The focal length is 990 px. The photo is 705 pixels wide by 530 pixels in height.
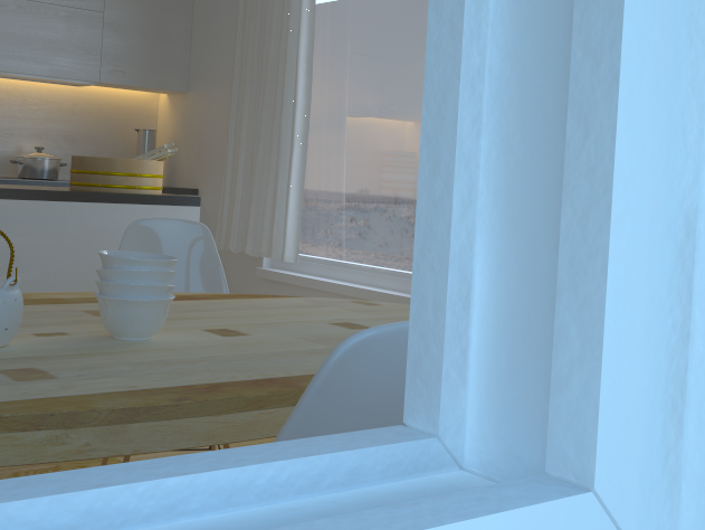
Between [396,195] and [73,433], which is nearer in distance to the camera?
[73,433]

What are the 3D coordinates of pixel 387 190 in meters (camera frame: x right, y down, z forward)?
(0.17, -0.36, 4.82)

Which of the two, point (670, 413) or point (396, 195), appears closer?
point (670, 413)

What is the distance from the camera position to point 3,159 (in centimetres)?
587

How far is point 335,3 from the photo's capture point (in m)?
5.13

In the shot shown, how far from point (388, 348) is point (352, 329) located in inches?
44.0

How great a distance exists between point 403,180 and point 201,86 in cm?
189

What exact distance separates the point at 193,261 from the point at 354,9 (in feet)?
7.77

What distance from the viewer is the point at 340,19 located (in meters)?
5.11

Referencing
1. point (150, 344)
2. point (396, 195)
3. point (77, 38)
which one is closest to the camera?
point (150, 344)

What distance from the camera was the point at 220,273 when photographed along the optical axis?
3094mm

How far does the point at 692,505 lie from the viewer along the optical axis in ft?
0.66

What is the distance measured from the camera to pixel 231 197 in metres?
5.61

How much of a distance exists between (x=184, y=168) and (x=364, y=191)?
1.68 meters

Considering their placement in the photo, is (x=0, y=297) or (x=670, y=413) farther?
(x=0, y=297)

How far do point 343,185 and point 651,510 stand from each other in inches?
193

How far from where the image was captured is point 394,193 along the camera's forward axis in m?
4.78

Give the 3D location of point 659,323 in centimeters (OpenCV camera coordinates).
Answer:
(6, 1, 19)

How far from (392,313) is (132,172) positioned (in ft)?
5.90

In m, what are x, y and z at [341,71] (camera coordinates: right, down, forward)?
(-0.06, -1.01, 5.10)

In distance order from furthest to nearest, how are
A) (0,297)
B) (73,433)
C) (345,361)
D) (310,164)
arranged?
(310,164) → (0,297) → (73,433) → (345,361)

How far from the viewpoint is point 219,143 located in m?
5.87

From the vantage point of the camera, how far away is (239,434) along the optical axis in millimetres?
1456
